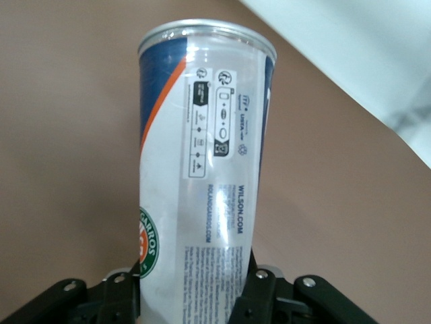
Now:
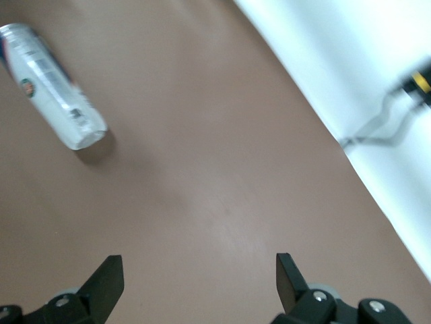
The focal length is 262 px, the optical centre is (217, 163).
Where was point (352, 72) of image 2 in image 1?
[380, 14]
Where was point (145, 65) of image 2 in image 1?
[35, 60]
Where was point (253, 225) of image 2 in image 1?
hidden
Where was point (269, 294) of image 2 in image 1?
out of view
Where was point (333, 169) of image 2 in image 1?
[392, 176]
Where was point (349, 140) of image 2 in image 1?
[406, 122]
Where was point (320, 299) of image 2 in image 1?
on the gripper
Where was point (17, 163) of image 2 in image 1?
out of view
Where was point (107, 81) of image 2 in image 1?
out of view
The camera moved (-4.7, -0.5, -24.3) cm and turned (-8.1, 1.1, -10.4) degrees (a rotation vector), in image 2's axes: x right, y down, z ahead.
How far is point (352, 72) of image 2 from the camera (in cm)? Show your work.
Same point in image 1: (380, 14)
Lens distortion: small
Without the rotation = (380, 14) rotated by (8.1, -1.1, 10.4) degrees = (416, -1)
Parallax in y = -1 - 72 = -73 px
Pixels from centre = -1 - 163 = -164 px
Depth = (focal length * move down - pixels from centre * move ahead) / parallax = (262 * (-0.5) - (-164) * (-24.3)) / (-73) = (-131 - 3985.2) / (-73) = -4116.2 / (-73) = 56.4 cm
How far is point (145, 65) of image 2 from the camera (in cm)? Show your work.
Same point in image 1: (35, 60)
Lens distortion: small
Without the rotation = (35, 60) rotated by (8.1, -1.1, 10.4) degrees = (40, -23)
Parallax in x = 40 - 145 = -105 px
Pixels from centre = 40 - 217 = -177 px
Depth = (focal length * move right - pixels from centre * move ahead) / parallax = (262 * (-4.7) - (-177) * (-24.3)) / (-105) = (-1231.4 - 4301.1) / (-105) = -5532.5 / (-105) = 52.7 cm
